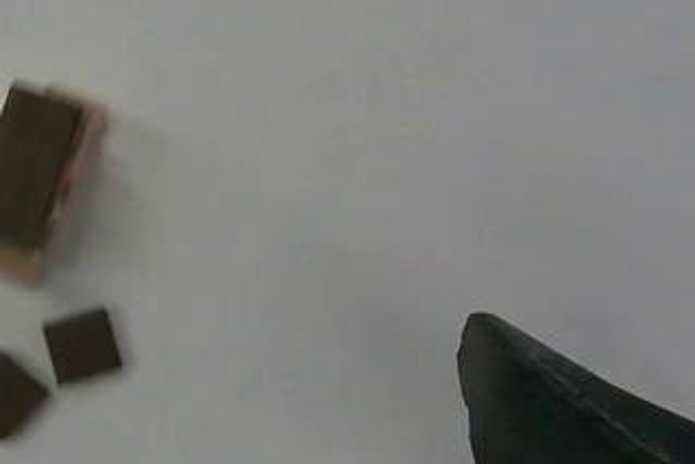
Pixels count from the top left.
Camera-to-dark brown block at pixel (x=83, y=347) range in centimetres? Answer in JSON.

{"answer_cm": 40.2}

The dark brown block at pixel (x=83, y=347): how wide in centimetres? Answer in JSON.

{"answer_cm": 3.0}

